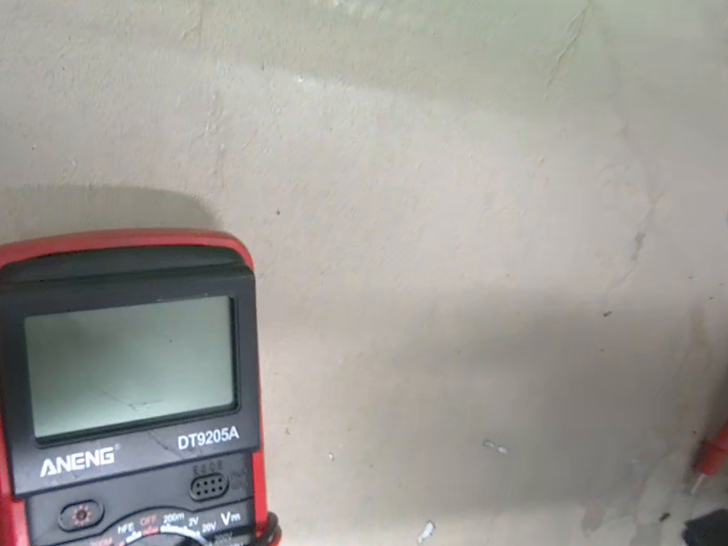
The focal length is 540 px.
### Depth to the red multimeter seen at (129, 484), please. [mm] Answer in a sentence.
The red multimeter seen at (129, 484) sits about 141 mm away.

### Of the point at (210, 506) and the point at (290, 448), is the latter farther from the camera?
yep

### I want to know how far the point at (102, 39) is from the camera. [mm] Tell me briefly.
Roughly 163 mm.

